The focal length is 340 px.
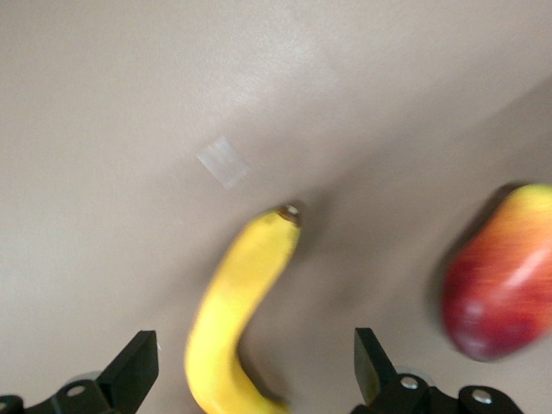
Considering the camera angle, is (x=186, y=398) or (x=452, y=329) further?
(x=186, y=398)

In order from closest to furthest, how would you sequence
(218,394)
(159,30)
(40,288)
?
(159,30), (218,394), (40,288)

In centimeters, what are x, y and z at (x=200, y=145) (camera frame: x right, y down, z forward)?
(-5.3, -4.4, 22.7)

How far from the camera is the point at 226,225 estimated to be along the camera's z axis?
0.243m

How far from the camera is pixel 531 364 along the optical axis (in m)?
0.270

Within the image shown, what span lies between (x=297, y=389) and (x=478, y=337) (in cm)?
15.0

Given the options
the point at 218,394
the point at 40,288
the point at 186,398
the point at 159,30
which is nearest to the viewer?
the point at 159,30

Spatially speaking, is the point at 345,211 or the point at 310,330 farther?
the point at 310,330

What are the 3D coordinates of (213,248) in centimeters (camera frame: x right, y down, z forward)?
(-4.8, 2.8, 24.8)

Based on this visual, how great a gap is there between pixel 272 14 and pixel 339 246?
160 mm

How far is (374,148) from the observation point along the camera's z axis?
22.5 centimetres

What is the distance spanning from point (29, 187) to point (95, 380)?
186 mm

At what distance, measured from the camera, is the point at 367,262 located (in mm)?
248

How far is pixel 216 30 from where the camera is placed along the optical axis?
20.7 cm

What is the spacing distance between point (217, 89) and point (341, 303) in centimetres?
17.9

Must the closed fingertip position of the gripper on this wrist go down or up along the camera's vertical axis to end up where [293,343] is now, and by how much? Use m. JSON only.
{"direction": "down", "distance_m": 0.045}

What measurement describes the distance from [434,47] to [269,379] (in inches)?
10.85

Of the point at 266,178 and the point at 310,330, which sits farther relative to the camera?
the point at 310,330

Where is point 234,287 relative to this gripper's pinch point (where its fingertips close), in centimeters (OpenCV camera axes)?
(-1.9, -1.1, 5.8)

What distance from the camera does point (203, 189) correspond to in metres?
0.235

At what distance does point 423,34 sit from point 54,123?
247 mm

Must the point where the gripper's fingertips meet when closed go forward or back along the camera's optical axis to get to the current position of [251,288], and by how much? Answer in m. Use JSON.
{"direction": "forward", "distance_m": 0.056}

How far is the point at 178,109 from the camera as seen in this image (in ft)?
0.723

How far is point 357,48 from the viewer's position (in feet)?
0.682

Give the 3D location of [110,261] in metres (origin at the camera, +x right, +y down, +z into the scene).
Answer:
(-0.127, 0.039, 0.252)

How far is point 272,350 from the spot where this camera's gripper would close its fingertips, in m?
0.119

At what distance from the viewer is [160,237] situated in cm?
24.6
